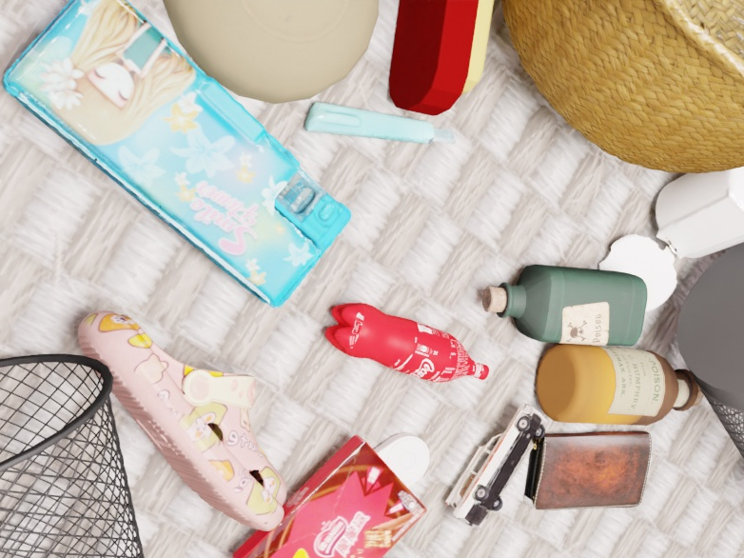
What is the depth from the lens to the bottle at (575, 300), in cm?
72.3
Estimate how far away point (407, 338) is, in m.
0.665
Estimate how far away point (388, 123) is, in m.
0.650
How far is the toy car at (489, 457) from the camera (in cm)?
74.2
